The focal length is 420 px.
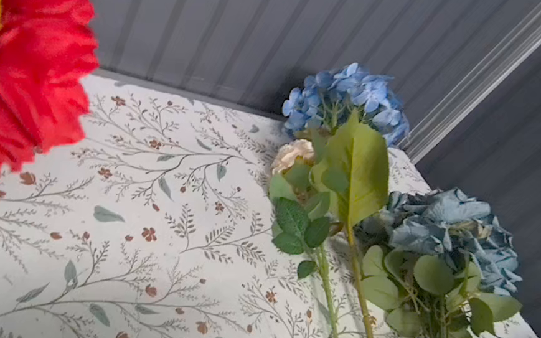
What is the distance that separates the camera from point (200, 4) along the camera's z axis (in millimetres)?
569

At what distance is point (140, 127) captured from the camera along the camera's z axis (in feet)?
1.65

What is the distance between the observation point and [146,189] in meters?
0.44

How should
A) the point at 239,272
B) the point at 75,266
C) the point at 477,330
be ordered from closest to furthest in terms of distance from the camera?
the point at 75,266 → the point at 239,272 → the point at 477,330

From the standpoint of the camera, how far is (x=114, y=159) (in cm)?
44.4

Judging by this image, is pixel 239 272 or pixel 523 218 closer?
pixel 239 272

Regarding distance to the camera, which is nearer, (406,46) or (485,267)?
(485,267)

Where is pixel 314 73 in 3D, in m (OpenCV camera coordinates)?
(0.063, -0.146, 0.737)

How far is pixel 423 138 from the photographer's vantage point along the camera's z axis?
953 mm

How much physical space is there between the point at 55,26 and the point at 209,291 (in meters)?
0.34

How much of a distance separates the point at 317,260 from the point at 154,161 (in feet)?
0.73

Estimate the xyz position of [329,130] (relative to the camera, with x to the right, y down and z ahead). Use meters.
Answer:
(0.073, -0.047, 0.608)

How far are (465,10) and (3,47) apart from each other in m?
0.79

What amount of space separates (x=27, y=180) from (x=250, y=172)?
292mm

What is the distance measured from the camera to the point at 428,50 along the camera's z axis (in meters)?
0.80

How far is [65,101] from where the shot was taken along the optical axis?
100mm

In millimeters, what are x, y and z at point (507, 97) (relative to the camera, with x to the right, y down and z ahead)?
(409, -115, 864)

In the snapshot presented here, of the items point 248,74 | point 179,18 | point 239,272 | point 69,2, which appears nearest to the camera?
point 69,2

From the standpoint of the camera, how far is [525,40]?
84.3 cm

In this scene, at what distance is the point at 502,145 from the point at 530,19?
201 millimetres

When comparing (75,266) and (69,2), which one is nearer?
(69,2)

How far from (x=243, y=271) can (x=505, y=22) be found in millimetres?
655

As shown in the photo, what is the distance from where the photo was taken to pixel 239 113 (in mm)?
661
